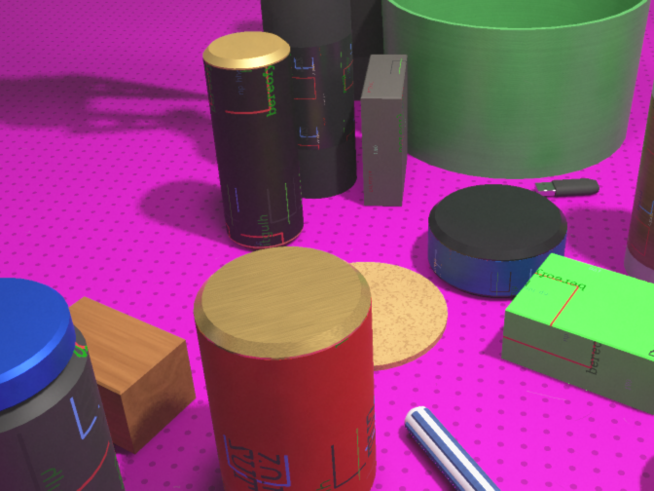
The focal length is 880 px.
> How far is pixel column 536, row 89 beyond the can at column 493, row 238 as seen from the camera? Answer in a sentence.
It's 83 mm farther away.
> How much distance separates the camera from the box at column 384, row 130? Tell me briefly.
Maybe 593 mm.
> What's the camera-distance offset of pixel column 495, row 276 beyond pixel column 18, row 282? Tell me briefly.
About 177 mm.
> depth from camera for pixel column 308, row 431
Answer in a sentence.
The depth is 361 mm.
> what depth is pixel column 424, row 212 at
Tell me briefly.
Looks like 617 mm.
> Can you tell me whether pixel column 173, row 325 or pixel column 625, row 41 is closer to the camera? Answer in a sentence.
It looks like pixel column 173, row 325 is nearer.
